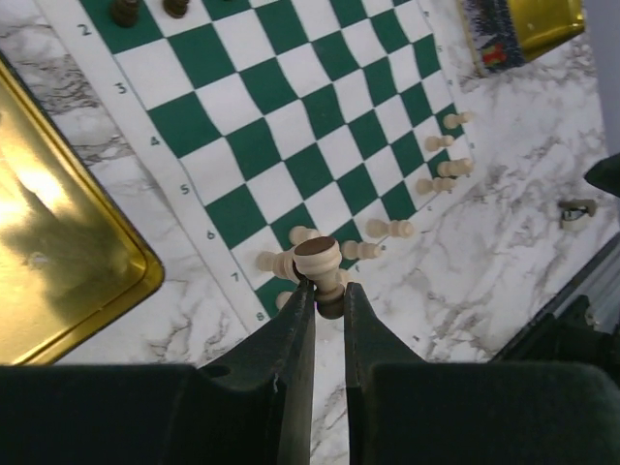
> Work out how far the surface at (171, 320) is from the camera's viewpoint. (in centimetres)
About 29.7 centimeters.
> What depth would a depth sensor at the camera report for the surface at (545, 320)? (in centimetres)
About 55.2 centimeters.
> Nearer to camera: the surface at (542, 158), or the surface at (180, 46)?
The surface at (180, 46).
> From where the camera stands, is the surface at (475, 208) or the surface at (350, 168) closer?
The surface at (350, 168).
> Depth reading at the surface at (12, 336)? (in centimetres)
About 25.0 centimeters.
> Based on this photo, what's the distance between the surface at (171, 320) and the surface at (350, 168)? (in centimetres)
About 19.1 centimeters.
